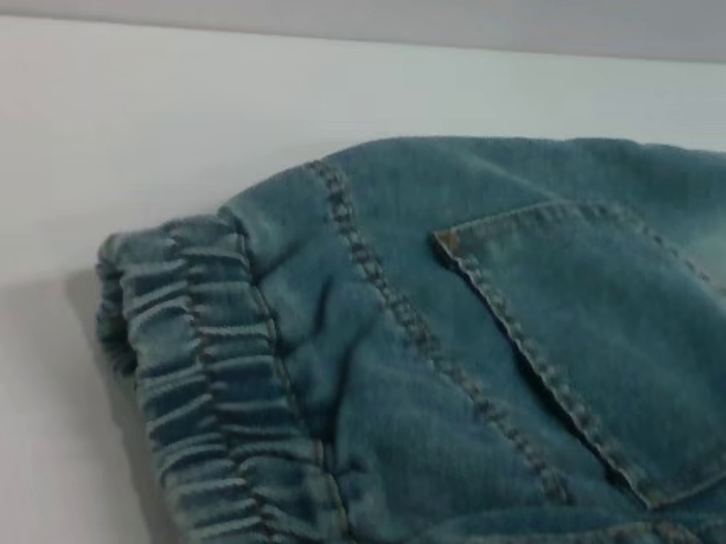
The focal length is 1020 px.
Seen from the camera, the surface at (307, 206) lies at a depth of 16.1 in.
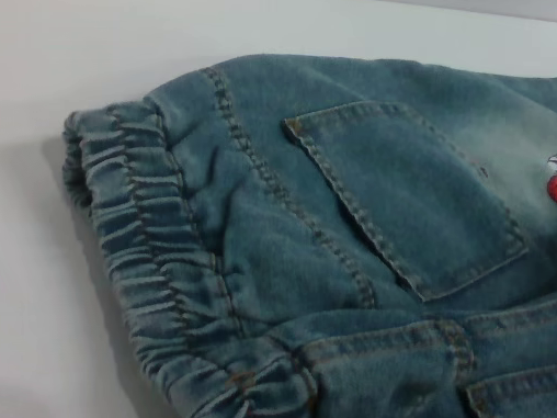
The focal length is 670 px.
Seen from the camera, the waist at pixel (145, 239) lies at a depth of 12.7 in.
